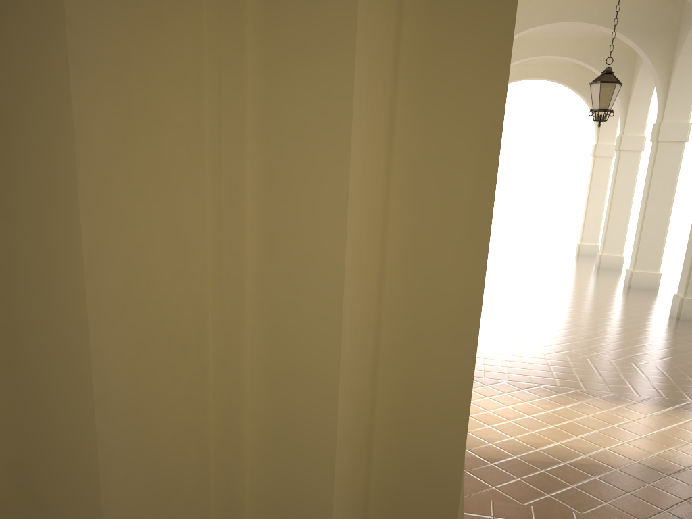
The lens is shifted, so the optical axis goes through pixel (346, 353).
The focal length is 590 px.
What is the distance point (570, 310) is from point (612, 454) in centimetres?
703

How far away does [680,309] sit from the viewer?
37.9ft

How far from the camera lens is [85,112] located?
1052 millimetres

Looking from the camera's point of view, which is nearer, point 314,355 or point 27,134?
point 27,134

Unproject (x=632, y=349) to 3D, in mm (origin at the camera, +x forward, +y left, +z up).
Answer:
(9164, -4432, 76)

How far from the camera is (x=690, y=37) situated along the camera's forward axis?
513 inches

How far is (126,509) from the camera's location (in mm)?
1330

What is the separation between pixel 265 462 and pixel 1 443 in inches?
35.7

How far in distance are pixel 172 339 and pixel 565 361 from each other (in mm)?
7697

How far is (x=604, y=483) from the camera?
4868mm

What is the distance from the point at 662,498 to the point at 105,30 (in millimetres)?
4953

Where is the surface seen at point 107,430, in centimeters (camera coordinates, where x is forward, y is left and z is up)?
(123, 49, -16)

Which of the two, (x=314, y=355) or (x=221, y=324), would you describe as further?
(x=314, y=355)

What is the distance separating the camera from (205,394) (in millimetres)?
1695

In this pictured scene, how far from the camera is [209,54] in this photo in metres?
1.49

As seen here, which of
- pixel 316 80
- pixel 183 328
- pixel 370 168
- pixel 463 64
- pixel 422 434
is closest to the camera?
pixel 183 328

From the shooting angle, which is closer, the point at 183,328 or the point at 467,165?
the point at 183,328

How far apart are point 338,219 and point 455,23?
127 centimetres

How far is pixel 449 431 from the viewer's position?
9.52ft

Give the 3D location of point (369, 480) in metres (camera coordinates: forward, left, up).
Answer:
(2.97, -0.12, -0.64)

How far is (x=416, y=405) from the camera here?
290 centimetres

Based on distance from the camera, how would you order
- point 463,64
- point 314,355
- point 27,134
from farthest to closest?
point 463,64
point 314,355
point 27,134

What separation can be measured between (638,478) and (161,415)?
15.3 ft
